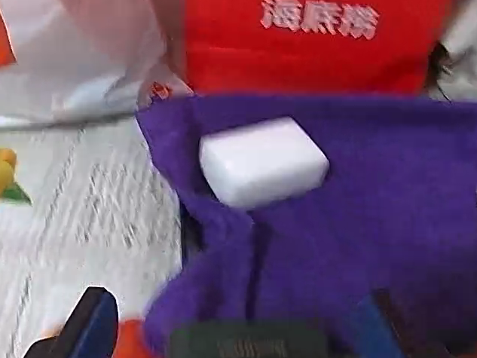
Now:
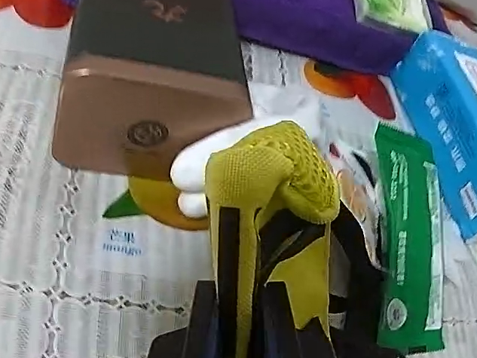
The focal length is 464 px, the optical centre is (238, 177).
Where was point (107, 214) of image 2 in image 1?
out of view
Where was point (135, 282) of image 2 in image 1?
out of view
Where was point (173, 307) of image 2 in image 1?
out of view
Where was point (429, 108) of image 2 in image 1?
out of view
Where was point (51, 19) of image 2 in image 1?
out of view
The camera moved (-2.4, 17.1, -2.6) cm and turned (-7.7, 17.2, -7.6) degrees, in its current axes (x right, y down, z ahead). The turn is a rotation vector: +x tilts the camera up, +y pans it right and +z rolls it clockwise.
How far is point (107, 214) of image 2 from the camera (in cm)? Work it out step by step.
Same point in image 1: out of view, so can't triangulate
Estimated depth ≈ 20.2 cm
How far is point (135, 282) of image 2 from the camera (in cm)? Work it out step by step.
Same point in image 1: out of view, so can't triangulate
Estimated depth ≈ 19.0 cm
